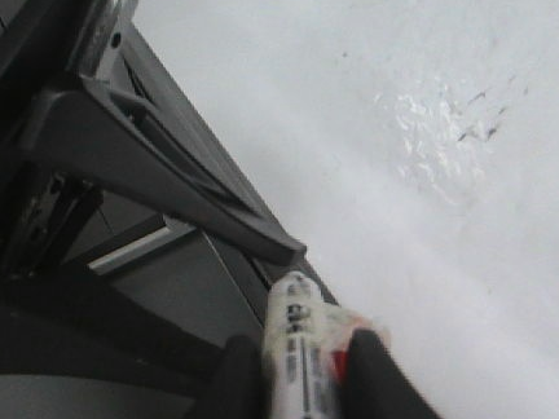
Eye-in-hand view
distance camera pixel (61,257)
Tell me briefly. Answer: Pixel (61,257) sits 21.1 cm from the camera.
What's the extra depth of pixel (450,154) beyond pixel (189,387)? Tell me briefly. Answer: The extra depth of pixel (450,154) over pixel (189,387) is 9.1 cm.
Pixel (189,387) to pixel (203,148), how far? Tell me briefly. Answer: Straight-line distance, pixel (189,387) to pixel (203,148): 21.5 cm.
Please tell me whether pixel (12,364) or pixel (203,148) is farther from the camera. Tell me briefly. Answer: Of the two, pixel (12,364) and pixel (203,148), the farther is pixel (203,148).
Pixel (474,82) further away than pixel (3,246)? (Y/N) Answer: Y
